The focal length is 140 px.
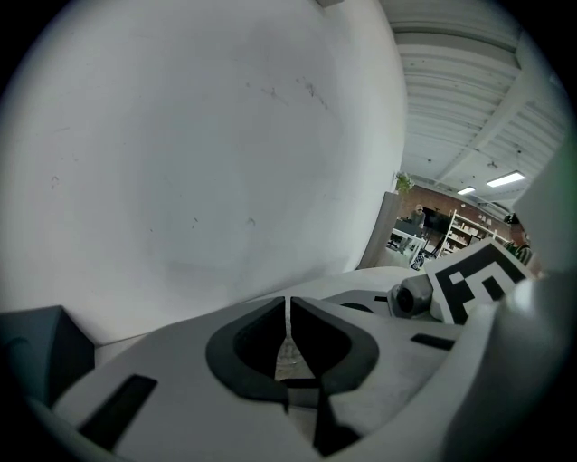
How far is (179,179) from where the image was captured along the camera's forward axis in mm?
87

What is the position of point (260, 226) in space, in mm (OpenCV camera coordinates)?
(-34, -6, 167)

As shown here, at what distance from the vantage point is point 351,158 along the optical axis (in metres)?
0.281

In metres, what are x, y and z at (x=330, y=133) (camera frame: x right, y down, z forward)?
(0.070, -0.163, 0.196)

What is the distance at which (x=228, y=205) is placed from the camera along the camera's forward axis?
12.7 centimetres

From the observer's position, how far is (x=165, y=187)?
8.1cm

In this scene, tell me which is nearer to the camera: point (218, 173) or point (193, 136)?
point (193, 136)

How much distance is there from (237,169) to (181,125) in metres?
0.061

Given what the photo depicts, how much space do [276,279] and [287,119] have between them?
24.0cm

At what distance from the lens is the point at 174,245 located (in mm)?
101

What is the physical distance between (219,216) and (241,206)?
0.081 feet

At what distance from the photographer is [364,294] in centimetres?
12.0

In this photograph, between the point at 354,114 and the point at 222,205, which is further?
the point at 354,114

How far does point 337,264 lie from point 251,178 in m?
0.483

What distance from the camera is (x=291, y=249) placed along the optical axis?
235 millimetres

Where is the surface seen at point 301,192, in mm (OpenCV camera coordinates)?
(20, -58, 199)

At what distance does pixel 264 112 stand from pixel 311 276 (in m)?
0.354

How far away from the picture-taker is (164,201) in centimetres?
8.4

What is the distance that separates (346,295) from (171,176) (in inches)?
7.57

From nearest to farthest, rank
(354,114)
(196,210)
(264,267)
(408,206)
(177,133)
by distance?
1. (177,133)
2. (196,210)
3. (264,267)
4. (354,114)
5. (408,206)

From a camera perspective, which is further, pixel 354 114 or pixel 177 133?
pixel 354 114

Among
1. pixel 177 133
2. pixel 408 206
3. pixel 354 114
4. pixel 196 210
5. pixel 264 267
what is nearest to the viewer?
pixel 177 133

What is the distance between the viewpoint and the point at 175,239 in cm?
10.0
